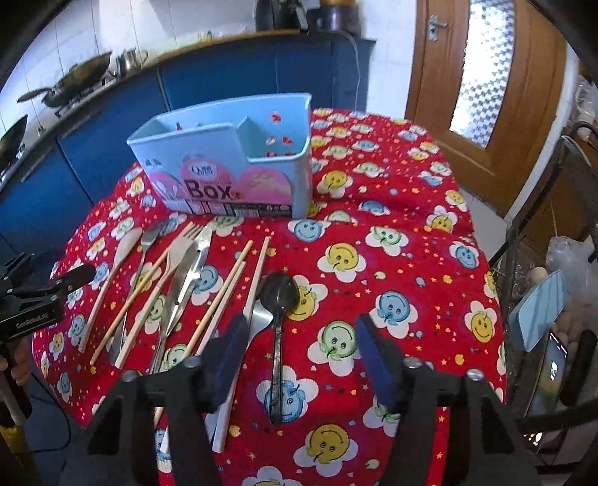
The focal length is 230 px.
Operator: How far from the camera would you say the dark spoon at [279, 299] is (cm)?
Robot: 16.7
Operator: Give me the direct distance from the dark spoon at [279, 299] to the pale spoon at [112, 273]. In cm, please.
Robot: 19.9
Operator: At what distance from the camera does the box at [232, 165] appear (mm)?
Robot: 178
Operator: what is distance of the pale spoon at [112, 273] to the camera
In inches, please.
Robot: 7.7
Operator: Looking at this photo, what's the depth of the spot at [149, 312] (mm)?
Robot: 172
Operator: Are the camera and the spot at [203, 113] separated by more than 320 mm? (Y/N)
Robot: N
